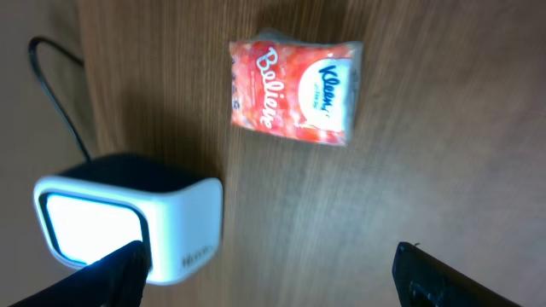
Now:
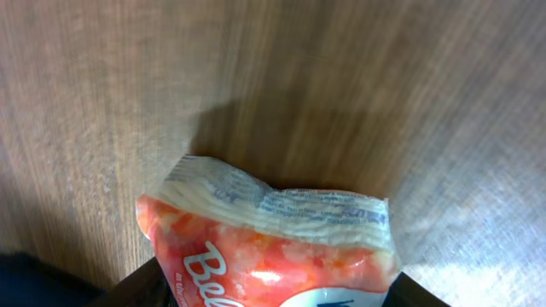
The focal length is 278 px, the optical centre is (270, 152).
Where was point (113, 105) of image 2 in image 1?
[238, 22]
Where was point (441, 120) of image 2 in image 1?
out of view
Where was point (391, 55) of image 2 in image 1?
out of view
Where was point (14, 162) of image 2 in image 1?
[162, 83]
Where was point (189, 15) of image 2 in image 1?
out of view
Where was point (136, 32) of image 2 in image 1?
out of view
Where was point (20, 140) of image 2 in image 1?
[170, 64]
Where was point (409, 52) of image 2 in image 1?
out of view
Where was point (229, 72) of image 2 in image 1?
out of view
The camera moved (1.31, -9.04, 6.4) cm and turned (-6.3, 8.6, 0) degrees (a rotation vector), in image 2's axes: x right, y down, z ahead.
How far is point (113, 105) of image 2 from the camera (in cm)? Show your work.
Same point in image 1: (238, 22)
Lens distortion: small
With the camera's turn undone = (238, 22) rotated by (6.3, -8.6, 0) degrees = (191, -22)
Shift in y = -22 - 105 = -127 px
Pixels from centre = -22 - 152 = -174 px
Depth = (focal length * move down - pixels from centre * move ahead) / shift = (278 * (-9.04) - (-174) * 6.4) / (-127) = (-2513.12 - (-1113.6)) / (-127) = -1399.52 / (-127) = 11.0 cm
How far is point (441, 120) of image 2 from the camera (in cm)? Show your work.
Same point in image 1: out of view, so can't triangulate
Estimated depth: about 7.4 cm
